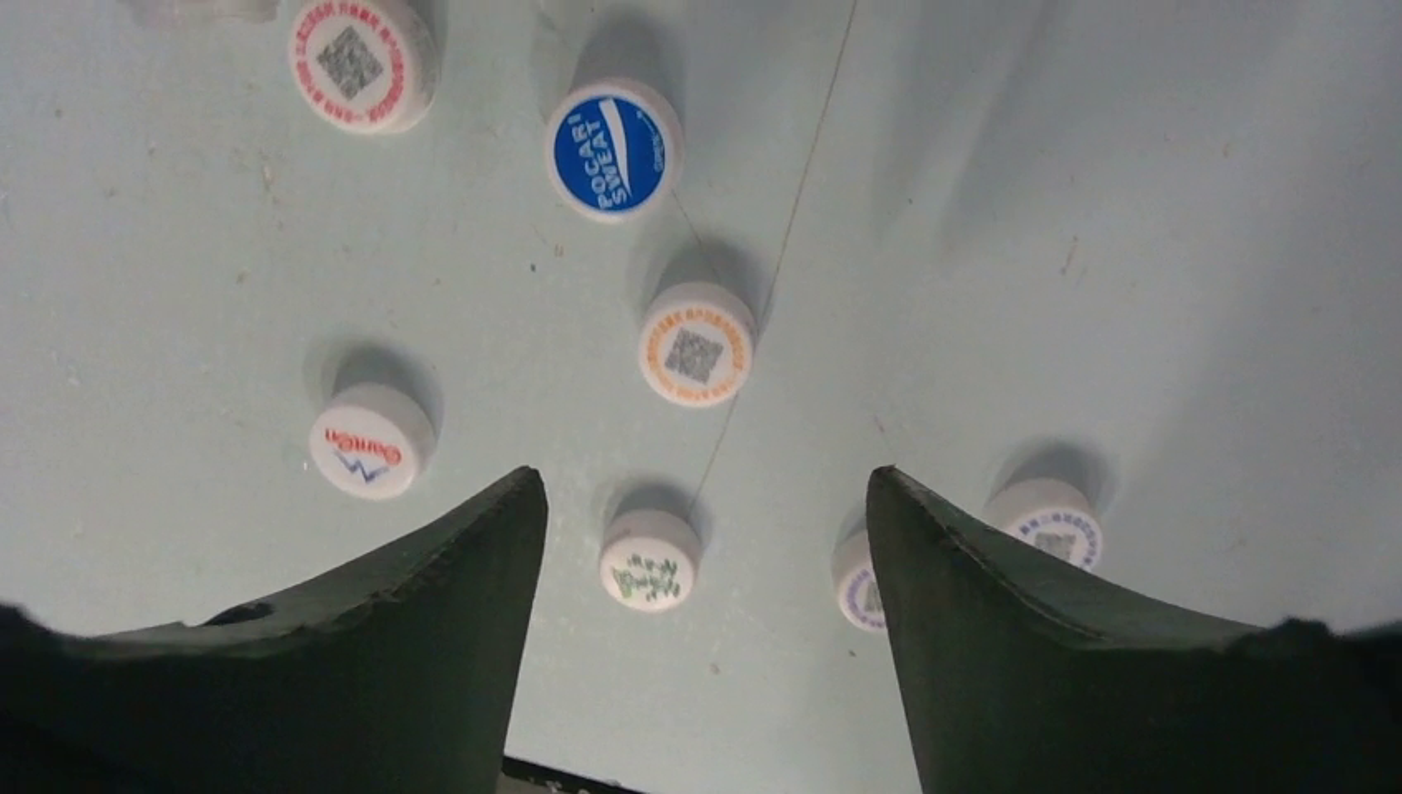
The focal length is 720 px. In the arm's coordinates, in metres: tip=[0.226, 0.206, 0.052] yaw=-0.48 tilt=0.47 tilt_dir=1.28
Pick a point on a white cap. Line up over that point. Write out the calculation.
White cap: at (372, 442)
Going straight down, the gripper lands at: (718, 410)
Error right in the picture ≈ -0.093 m
Error up in the picture ≈ -0.011 m
Picture right, in the arm's axes = (cos(yaw), sin(yaw)) = (cos(-0.48), sin(-0.48)) = (0.887, -0.462)
Picture up, in the arm's axes = (-sin(yaw), cos(yaw)) = (0.462, 0.887)
Move = error right × picture right + error up × picture up = -0.093 × (0.887, -0.462) + (-0.011) × (0.462, 0.887) = (-0.088, 0.033) m
New position = tip + move = (0.226, 0.206) + (-0.088, 0.033) = (0.138, 0.239) m
Length of the move = √((-0.088)² + 0.033²) = 0.094 m
Lined up before the move (within 0.02 m)? 0.094 ≥ 0.02, so no
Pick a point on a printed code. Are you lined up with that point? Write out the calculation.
Printed code: at (348, 62)
Going straight down, the gripper lands at: (718, 410)
Error right in the picture ≈ -0.080 m
Error up in the picture ≈ 0.081 m
Picture right, in the arm's axes = (cos(yaw), sin(yaw)) = (cos(-0.48), sin(-0.48)) = (0.887, -0.462)
Picture up, in the arm's axes = (-sin(yaw), cos(yaw)) = (0.462, 0.887)
Move = error right × picture right + error up × picture up = -0.080 × (0.887, -0.462) + 0.081 × (0.462, 0.887) = (-0.034, 0.109) m
New position = tip + move = (0.226, 0.206) + (-0.034, 0.109) = (0.192, 0.315) m
Length of the move = √((-0.034)² + 0.109²) = 0.114 m
Lined up (within 0.02 m)? 0.114 ≥ 0.02, so no
